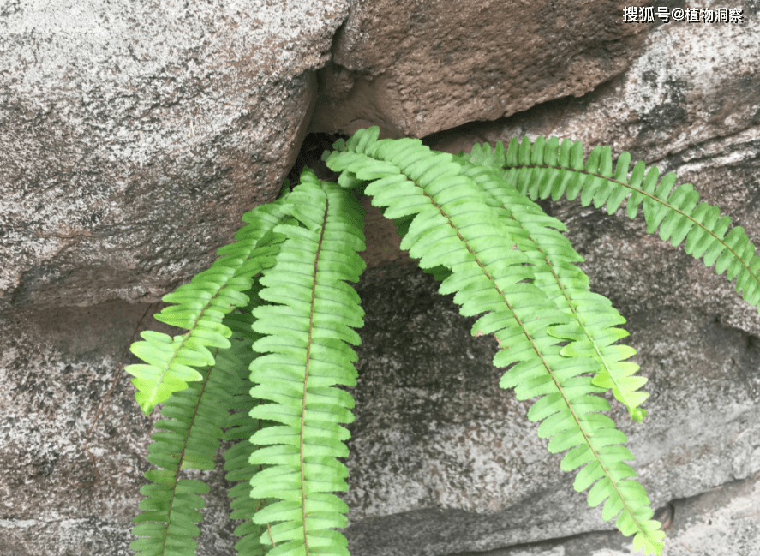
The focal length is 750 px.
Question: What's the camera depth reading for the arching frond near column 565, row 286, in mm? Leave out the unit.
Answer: 422

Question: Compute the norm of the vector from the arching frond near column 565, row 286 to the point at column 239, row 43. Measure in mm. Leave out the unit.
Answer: 235

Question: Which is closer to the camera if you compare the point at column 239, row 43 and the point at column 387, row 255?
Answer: point at column 239, row 43

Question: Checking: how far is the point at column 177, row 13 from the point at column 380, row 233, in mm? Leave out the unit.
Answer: 206

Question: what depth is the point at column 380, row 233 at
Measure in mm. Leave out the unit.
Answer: 549

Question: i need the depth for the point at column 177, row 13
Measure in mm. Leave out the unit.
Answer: 426

